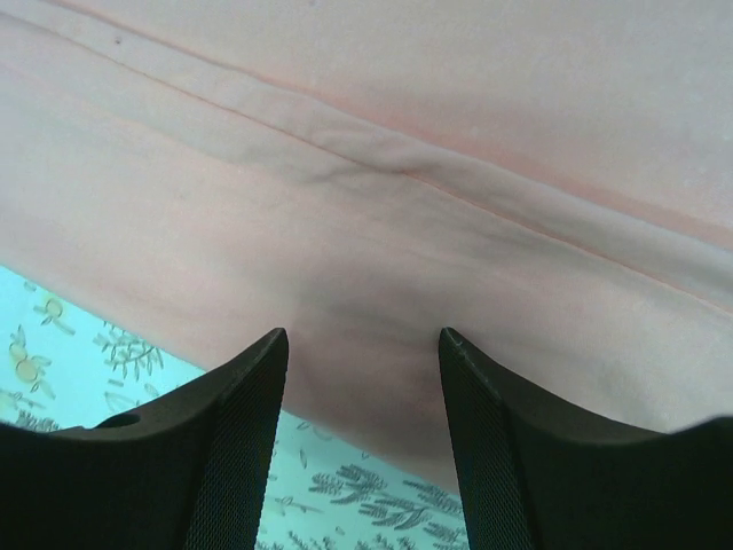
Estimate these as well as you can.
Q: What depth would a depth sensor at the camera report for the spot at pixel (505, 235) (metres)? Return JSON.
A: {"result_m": 0.137}
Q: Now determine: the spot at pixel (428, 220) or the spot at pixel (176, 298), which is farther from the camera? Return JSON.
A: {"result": "spot at pixel (176, 298)"}
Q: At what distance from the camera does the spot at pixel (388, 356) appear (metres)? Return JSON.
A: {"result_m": 0.156}
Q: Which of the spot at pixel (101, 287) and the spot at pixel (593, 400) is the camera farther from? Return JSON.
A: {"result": "spot at pixel (101, 287)"}
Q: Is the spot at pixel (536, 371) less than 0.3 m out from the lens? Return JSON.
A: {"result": true}
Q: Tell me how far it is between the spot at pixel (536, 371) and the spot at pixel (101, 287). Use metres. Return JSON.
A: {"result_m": 0.166}
